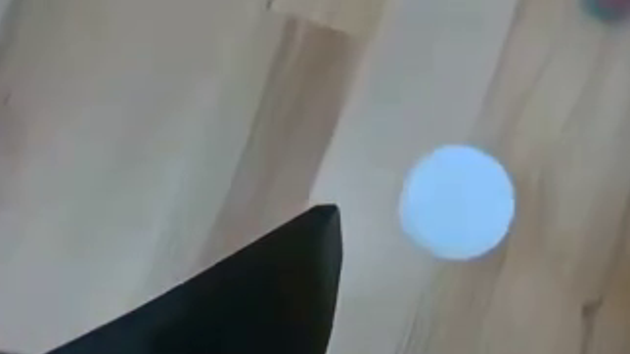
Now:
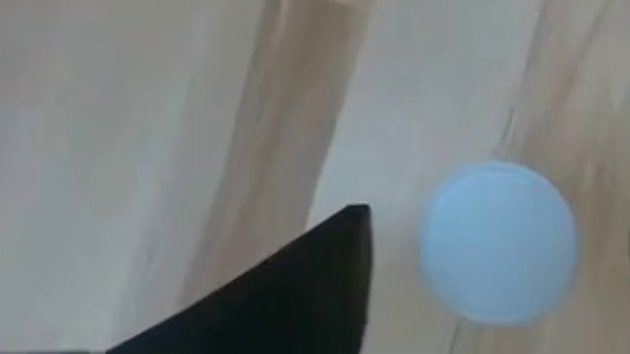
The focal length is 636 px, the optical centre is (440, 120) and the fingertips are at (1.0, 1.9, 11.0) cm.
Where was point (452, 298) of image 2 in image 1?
[426, 236]
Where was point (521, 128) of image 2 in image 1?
[482, 135]
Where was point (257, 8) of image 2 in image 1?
[277, 33]
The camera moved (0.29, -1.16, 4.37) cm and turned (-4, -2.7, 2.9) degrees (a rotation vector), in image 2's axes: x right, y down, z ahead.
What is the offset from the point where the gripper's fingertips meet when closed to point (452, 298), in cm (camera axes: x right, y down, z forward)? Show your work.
In image 1: (426, 236)
Lens distortion: small
Corrected for the turn = (426, 236) rotated by (4, 2.7, -2.9) degrees = (461, 190)
Disparity in y = 190 - 298 = -108 px
Pixels from centre = 190 - 120 = 70 px
Depth = (focal length × move down - pixels from centre × move ahead) / disparity = (636 × (-1.16) - 70 × 4.37) / (-108) = (-737.76 - 305.9) / (-108) = -1043.66 / (-108) = 9.7 cm
Right of the camera = (x - centre x) × depth / focal length = (452 - 440) × 9.7 / 636 = 0.2 cm
Down from the camera = (y - centre y) × depth / focal length = (298 - 120) × 9.7 / 636 = 2.7 cm
Offset = (right, down, depth) - fingertips = (0.2, 2.7, 9.7) - (1.0, 1.9, 11.0) = (-0.8, 0.8, -1.3) cm
Between the fingers? yes
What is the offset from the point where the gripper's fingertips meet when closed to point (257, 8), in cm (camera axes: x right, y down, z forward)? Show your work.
In image 1: (277, 33)
Lens distortion: small
Corrected for the turn = (277, 33) rotated by (4, 2.7, -2.9) degrees = (302, -4)
Disparity in x = 302 - 257 = 45 px
Pixels from centre = 302 - 440 = -138 px
Depth = (focal length × move right - pixels from centre × move ahead) / disparity = (636 × 0.29 - (-138) × 4.37) / 45 = (184.44 - (-603.06)) / 45 = 787.5 / 45 = 17.5 cm
Right of the camera = (x - centre x) × depth / focal length = (257 - 440) × 17.5 / 636 = -5.0 cm
Down from the camera = (y - centre y) × depth / focal length = (8 - 120) × 17.5 / 636 = -3.1 cm
Offset = (right, down, depth) - fingertips = (-5.0, -3.1, 17.5) - (1.0, 1.9, 11.0) = (-6.0, -5.0, 6.5) cm
Between the fingers? no
